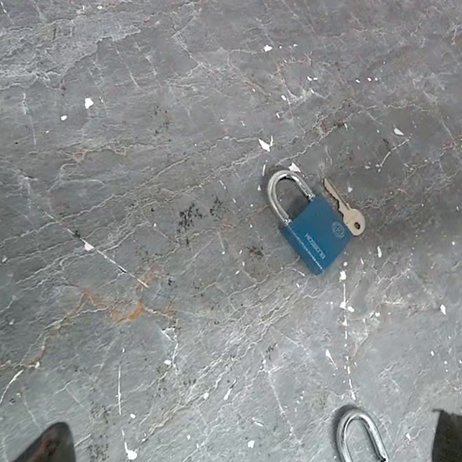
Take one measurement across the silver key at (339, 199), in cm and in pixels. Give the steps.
Real size ≈ 4.3 cm
Edge pixels: (324, 179), (363, 231)
Apparent size = √((363 − 324)² + (231 − 179)²) = 65 px
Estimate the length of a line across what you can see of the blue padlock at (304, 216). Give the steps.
Real size ≈ 3.6 cm
Edge pixels: (283, 234), (326, 200)
Apparent size = √((326 − 283)² + (234 − 200)²) = 55 px
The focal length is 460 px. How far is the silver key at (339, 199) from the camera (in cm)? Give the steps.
Depth = focal length × real size ÷ apparent size = 460 × 4.3 ÷ 65 = 30.4 cm
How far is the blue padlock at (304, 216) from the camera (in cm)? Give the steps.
Depth = focal length × real size ÷ apparent size = 460 × 3.6 ÷ 55 = 30.1 cm
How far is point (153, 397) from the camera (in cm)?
22.5
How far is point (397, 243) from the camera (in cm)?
33.1
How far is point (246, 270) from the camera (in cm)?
27.2
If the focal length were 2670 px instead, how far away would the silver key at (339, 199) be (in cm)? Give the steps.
Depth = focal length × real size ÷ apparent size = 2670 × 4.3 ÷ 65 = 176.6 cm
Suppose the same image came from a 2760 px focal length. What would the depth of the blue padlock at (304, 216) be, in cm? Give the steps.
Depth = focal length × real size ÷ apparent size = 2760 × 3.6 ÷ 55 = 180.7 cm
